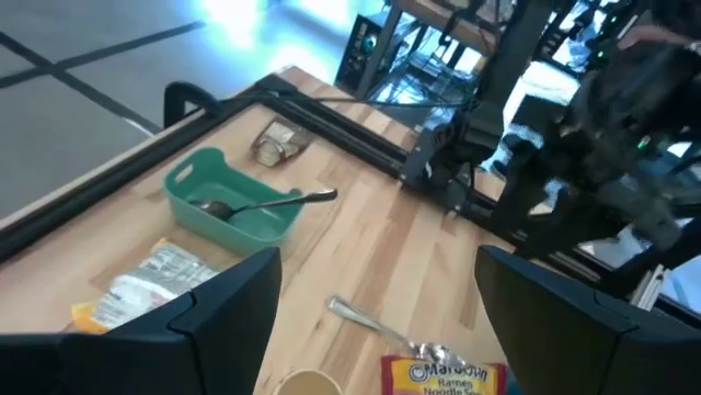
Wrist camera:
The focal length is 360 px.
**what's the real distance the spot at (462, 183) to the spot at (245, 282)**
About 57.6 centimeters

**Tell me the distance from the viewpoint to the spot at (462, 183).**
About 61.1 centimeters

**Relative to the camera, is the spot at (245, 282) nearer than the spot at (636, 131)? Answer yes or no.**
Yes

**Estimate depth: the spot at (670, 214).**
About 24.1 centimeters

